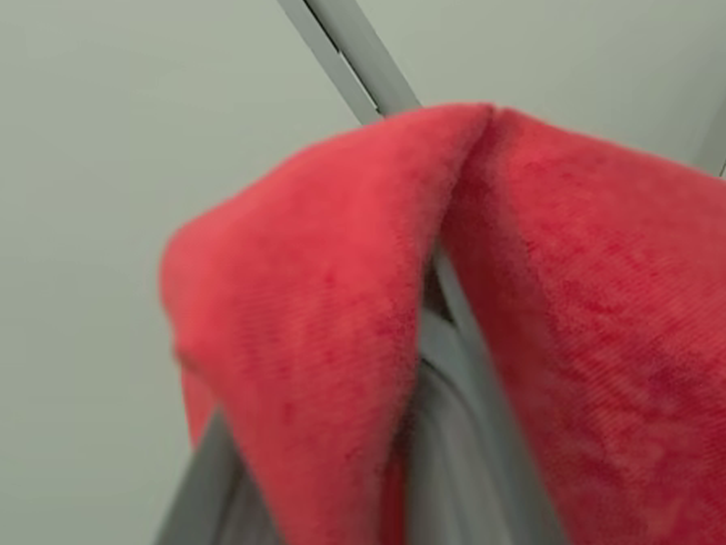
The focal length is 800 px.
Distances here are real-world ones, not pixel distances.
[request] what is distance between the spot at x=170, y=102 and the spot at x=232, y=34
Reply in plain English.
[reply] The distance from the spot at x=170, y=102 to the spot at x=232, y=34 is 9.0 centimeters.
[request] closest to cam between the spot at x=597, y=42 and the spot at x=154, y=88? Reply in plain English.
[reply] For the spot at x=597, y=42 versus the spot at x=154, y=88, closer to the camera is the spot at x=154, y=88.
[request] So how far away from us is the spot at x=170, y=102 in this picture? Reply in plain English.
[reply] The spot at x=170, y=102 appears at a camera distance of 57.9 centimeters.
[request] Guess how far the spot at x=546, y=44 is from the lens. Reply in plain English.
[reply] From where the picture was taken, the spot at x=546, y=44 is about 91.3 centimeters away.
